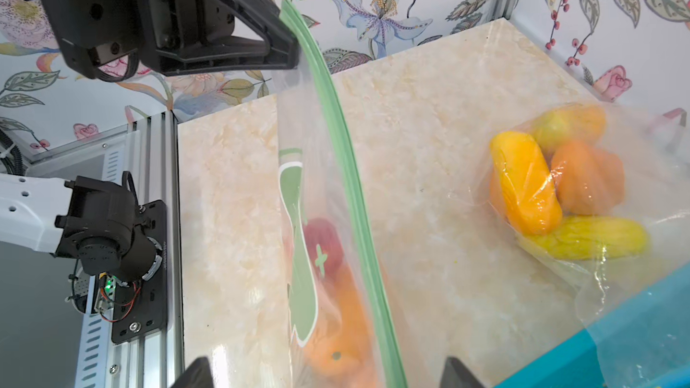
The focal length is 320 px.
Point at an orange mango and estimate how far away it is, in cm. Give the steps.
Location: (587, 169)
Edges: (553, 177), (623, 177)
Apparent size = 623 - 553 = 70 px
Actual size ≈ 7.4 cm
Distance = focal length * actual size / apparent size = 320 * 7.4 / 70 = 33.8 cm
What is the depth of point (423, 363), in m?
0.364
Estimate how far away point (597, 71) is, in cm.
54.1
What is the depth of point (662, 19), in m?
0.433
